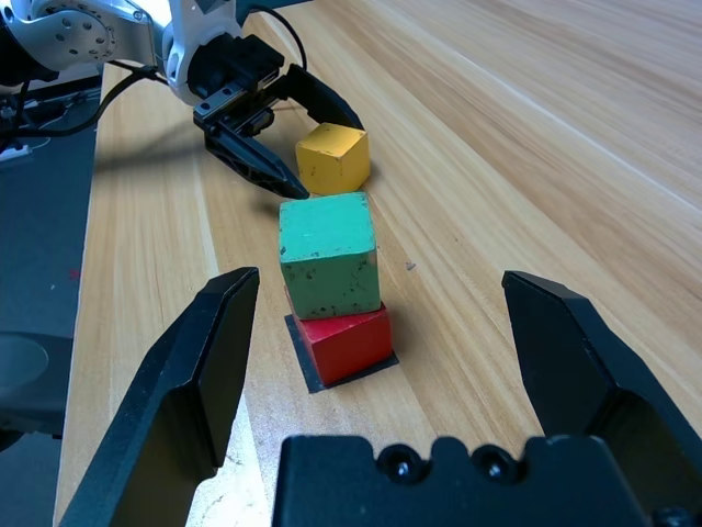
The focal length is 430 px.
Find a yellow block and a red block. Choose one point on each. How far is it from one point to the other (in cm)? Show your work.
Yellow block: pixel (332, 154), depth ~ 30.1 cm
Red block: pixel (344, 345), depth ~ 20.5 cm
Gap across the image ~ 11.5 cm
Depth gap = 30.1 - 20.5 = 9.6 cm
Straight-line distance = sqrt(gap across the image**2 + depth gap**2) = sqrt(11.5**2 + 9.6**2) = 15.0 cm
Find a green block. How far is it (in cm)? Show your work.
Location: (327, 236)
Edge pixels: (320, 198), (336, 315)
Apparent span = sqrt((336 - 320)**2 + (315 - 198)**2) = 118 px
True span ~ 5.5 cm
Distance from the camera = focal length * true span / apparent span = 430 * 5.5 / 118 = 20.0 cm
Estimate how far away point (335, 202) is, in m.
0.198
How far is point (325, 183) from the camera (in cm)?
32.2
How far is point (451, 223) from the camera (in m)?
0.296
